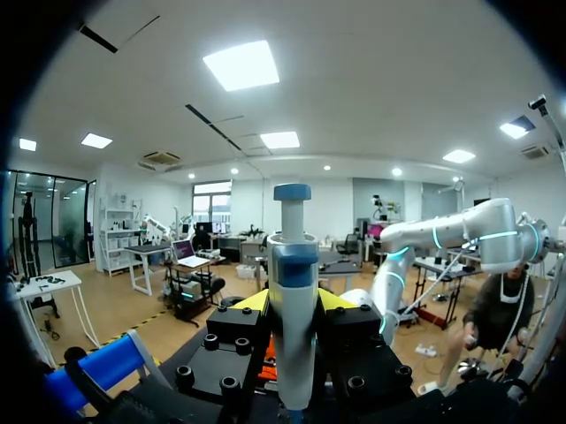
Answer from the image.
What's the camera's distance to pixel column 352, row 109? Pixel column 352, row 109 sits about 1.99 m away.
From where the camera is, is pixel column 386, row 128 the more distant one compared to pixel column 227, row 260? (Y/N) N
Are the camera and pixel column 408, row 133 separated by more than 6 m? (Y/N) N
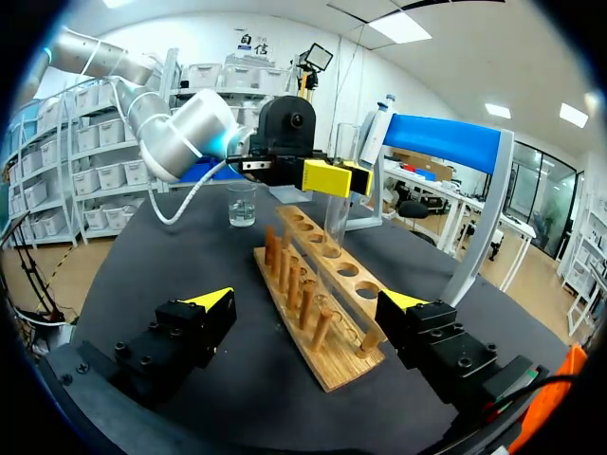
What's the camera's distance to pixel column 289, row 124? Pixel column 289, row 124 sits about 0.21 m away.
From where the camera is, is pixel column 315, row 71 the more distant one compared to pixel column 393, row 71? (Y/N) N
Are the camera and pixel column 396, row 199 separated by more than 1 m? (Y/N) Y
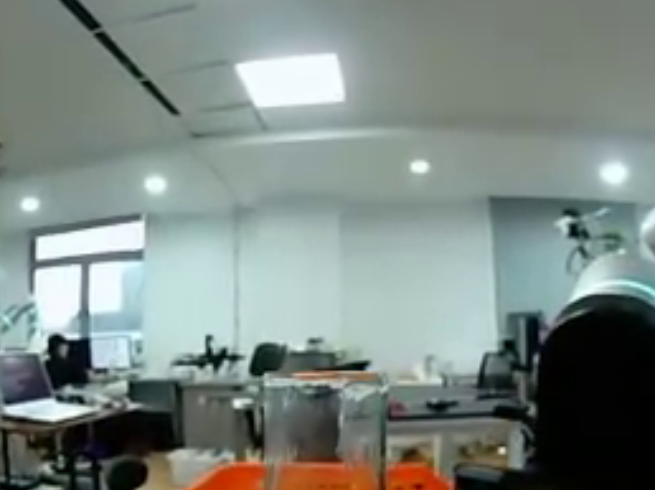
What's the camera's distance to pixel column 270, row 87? Pixel column 270, row 87 sits about 3.31 m away.
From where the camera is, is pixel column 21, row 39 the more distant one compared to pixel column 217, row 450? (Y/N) N
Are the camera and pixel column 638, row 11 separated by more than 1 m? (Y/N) Y
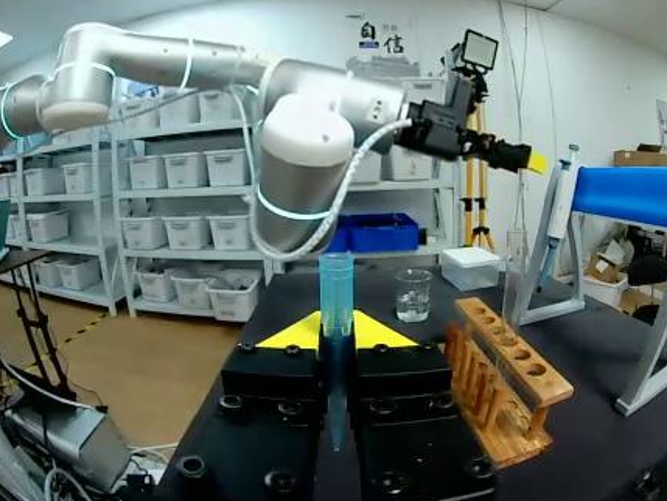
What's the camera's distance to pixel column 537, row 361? Pixel column 537, row 361 sits about 0.26 m away.
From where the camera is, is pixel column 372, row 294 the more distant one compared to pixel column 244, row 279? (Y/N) N
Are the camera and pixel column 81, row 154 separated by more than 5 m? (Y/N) N
